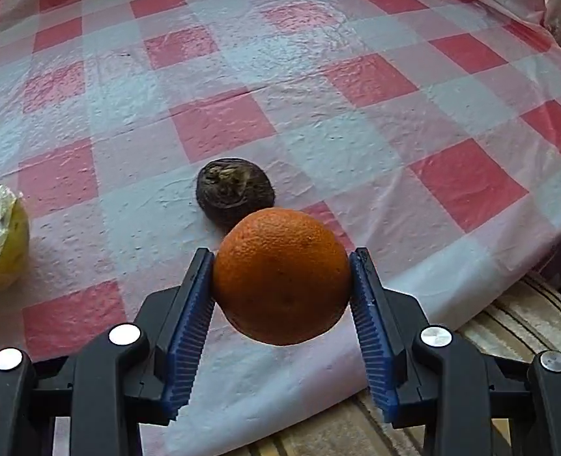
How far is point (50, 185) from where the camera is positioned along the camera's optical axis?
0.220 m

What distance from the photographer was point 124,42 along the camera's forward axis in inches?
12.38

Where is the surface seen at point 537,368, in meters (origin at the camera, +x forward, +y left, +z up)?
(0.067, -0.052, -0.031)

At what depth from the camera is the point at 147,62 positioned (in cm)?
29.2

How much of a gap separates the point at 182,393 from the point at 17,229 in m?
0.144

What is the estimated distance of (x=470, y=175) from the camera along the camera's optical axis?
8.65 inches

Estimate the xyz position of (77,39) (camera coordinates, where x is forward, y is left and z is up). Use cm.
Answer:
(32.4, 20.1, 17.6)

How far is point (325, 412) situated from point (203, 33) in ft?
1.003

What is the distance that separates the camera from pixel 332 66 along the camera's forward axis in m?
0.284

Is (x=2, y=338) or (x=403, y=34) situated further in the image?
(x=403, y=34)

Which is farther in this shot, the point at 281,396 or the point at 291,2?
the point at 291,2

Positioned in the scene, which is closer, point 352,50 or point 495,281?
point 495,281

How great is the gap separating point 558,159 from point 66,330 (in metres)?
0.312

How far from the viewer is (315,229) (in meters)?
0.112

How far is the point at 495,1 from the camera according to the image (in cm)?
33.3

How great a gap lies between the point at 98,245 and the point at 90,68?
18.3 cm

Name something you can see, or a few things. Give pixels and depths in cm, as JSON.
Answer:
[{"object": "orange", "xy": [281, 275], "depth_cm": 10.5}, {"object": "dark wrinkled fruit", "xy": [236, 190], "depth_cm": 19.2}]

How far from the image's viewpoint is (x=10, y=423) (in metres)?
0.053
